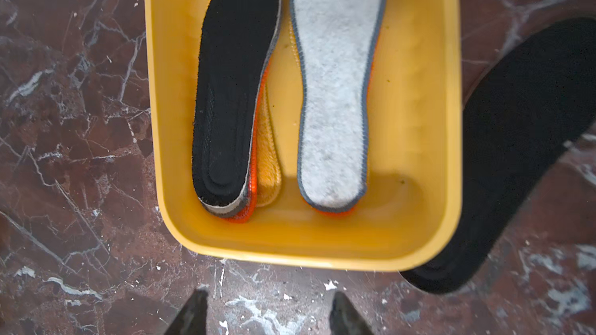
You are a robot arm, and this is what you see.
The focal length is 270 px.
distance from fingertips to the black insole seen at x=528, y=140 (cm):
24.8
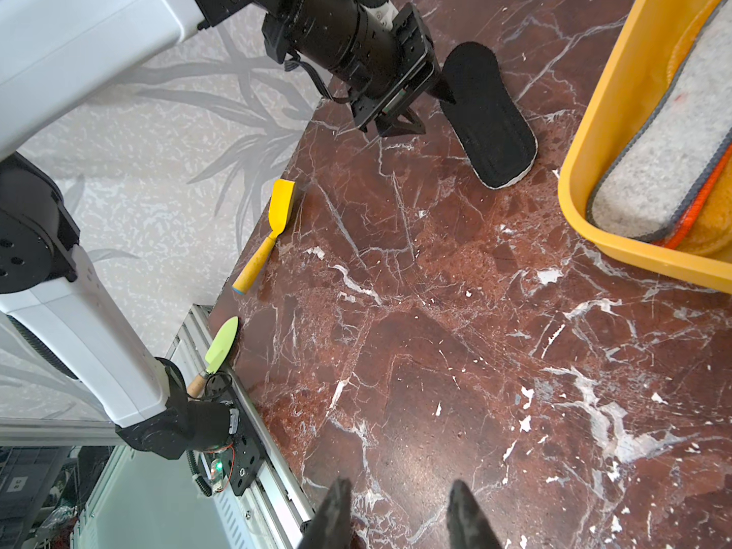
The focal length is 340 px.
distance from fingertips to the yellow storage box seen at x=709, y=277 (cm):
21.6
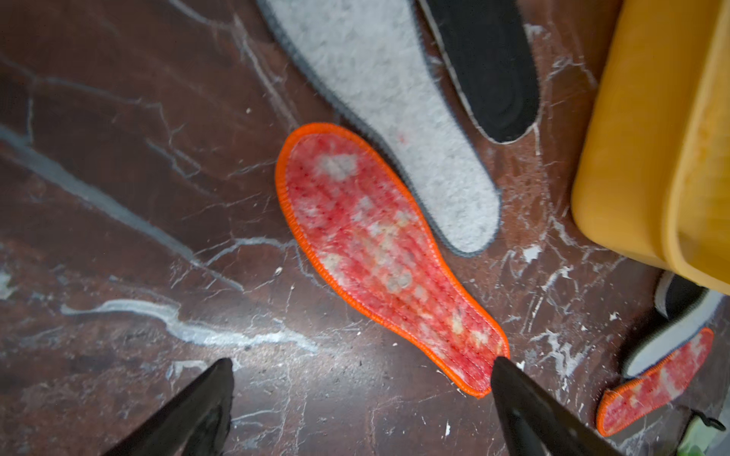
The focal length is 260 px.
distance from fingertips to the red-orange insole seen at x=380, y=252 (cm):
7.7
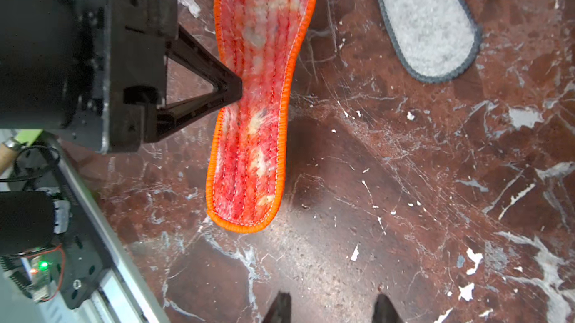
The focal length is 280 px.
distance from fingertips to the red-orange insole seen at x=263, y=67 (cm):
16.5
